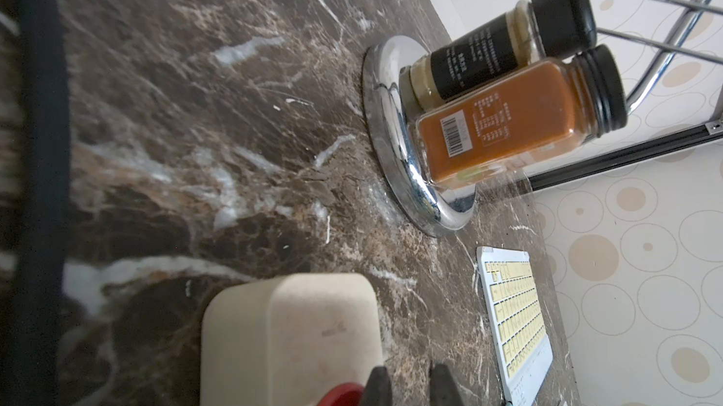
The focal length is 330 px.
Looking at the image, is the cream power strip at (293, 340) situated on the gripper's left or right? left
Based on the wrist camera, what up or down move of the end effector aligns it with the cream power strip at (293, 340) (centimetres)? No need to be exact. up: 2 cm
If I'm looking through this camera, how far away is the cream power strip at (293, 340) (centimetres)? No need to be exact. 8 cm
